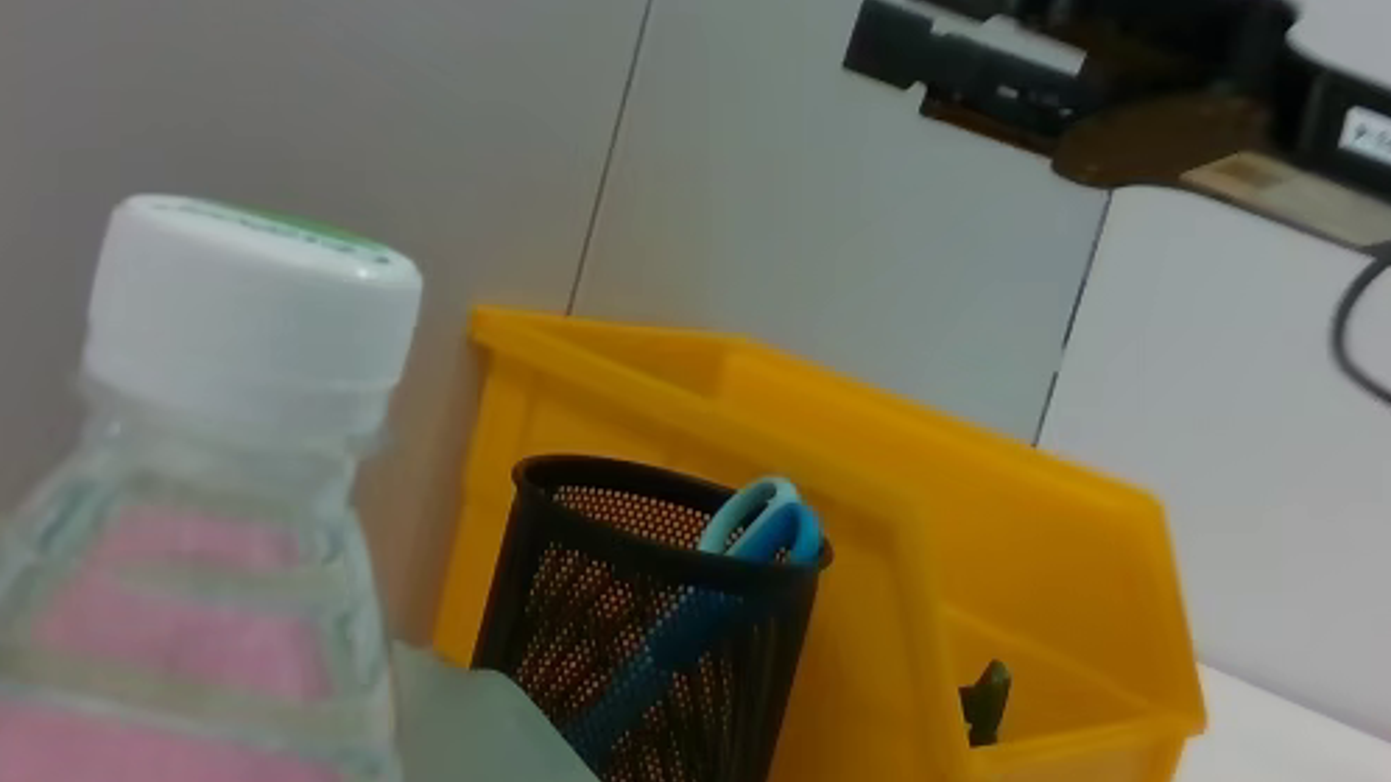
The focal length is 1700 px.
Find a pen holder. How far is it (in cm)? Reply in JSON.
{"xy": [643, 733], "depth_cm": 40.2}
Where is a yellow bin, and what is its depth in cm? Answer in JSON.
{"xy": [881, 649], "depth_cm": 44.6}
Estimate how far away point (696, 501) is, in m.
0.465
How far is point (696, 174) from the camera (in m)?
0.631
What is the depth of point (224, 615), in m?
0.165
